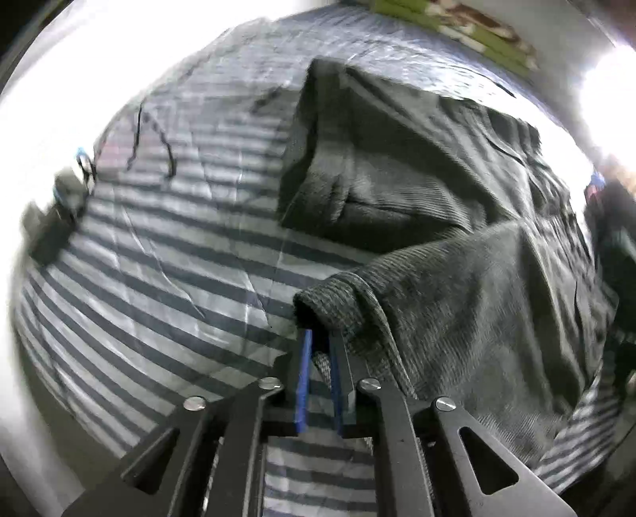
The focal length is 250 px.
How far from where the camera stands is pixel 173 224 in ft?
0.658

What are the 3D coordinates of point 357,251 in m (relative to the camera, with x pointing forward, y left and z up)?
(0.197, -0.031, 0.015)

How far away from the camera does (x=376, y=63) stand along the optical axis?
1.110ft

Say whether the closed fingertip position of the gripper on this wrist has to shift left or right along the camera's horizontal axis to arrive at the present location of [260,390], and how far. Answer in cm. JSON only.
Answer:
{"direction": "left", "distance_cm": 1.9}

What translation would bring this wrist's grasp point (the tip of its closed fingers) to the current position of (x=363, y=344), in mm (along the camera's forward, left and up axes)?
(-1, -25, -7)

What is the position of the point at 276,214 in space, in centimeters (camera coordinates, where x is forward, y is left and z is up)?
(20.6, 3.7, 4.8)

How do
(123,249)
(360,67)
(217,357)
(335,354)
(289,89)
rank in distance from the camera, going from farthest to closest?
(360,67), (289,89), (123,249), (217,357), (335,354)

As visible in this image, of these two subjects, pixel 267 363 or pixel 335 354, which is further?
pixel 267 363

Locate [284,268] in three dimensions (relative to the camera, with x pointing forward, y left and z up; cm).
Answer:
(19.3, 2.7, 0.1)

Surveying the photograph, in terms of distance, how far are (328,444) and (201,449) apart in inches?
4.77

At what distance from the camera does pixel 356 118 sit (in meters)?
0.204

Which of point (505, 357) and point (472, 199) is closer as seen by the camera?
point (505, 357)

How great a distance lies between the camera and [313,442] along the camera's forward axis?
0.140 meters

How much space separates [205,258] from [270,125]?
0.577ft

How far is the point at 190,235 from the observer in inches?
7.78

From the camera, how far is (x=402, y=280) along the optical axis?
14.1 centimetres

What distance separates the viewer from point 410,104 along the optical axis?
23.2 centimetres

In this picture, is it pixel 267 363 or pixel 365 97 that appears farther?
pixel 365 97

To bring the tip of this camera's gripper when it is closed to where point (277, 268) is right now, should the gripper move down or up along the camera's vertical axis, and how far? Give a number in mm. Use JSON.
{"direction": "up", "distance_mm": 36}

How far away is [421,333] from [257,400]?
108 millimetres

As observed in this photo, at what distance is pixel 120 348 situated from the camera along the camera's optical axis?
0.517 ft

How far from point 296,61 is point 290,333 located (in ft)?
1.447

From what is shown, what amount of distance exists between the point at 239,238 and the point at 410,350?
0.158 meters

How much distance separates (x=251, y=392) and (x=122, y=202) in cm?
27.1

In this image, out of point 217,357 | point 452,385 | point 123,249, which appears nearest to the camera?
point 452,385

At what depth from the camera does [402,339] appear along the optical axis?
0.133 m

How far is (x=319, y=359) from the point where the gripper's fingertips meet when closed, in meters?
0.018
